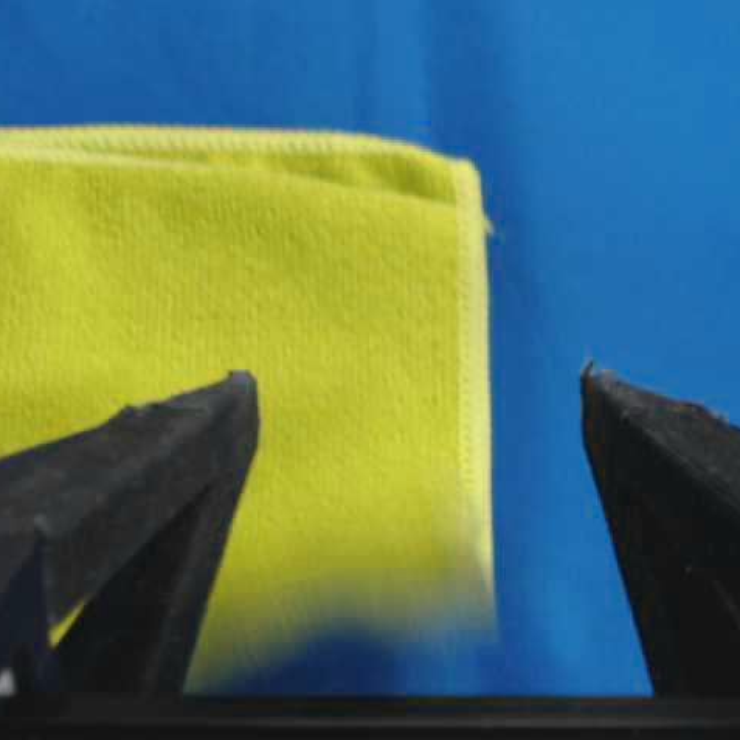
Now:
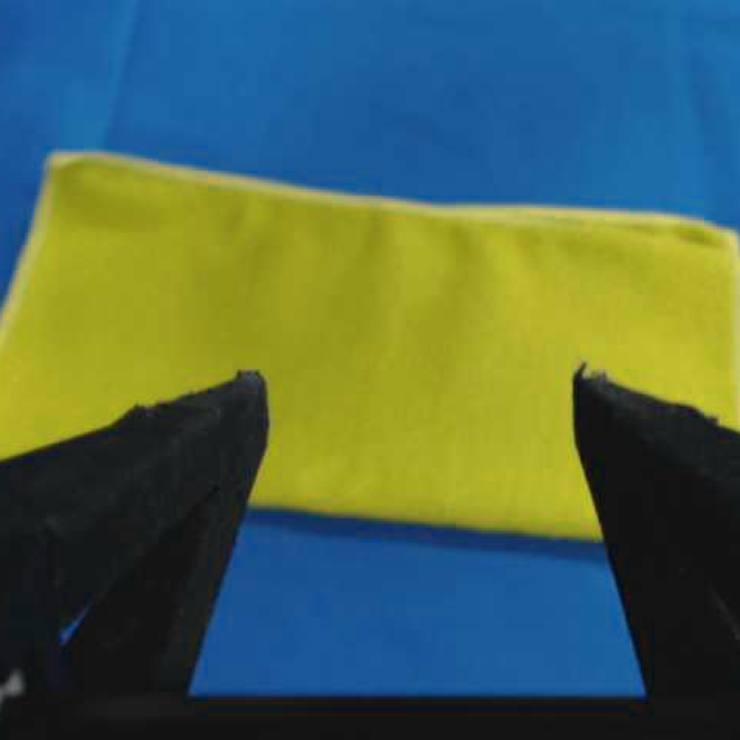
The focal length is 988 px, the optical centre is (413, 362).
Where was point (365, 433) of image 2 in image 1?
out of view
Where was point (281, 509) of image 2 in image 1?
out of view
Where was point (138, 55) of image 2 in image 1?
out of view
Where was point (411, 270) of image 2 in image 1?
out of view
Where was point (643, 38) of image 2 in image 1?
out of view
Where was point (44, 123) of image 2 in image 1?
out of view
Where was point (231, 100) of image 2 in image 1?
out of view
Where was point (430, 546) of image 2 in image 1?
out of view
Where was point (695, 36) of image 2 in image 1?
out of view
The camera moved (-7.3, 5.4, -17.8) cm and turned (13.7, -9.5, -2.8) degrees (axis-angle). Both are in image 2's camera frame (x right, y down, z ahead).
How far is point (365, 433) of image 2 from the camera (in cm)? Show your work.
Match in image 1: out of view, so can't triangulate
Estimated depth ~ 35.5 cm
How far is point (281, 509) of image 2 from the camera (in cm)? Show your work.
Match in image 1: out of view, so can't triangulate
Estimated depth ~ 34.7 cm
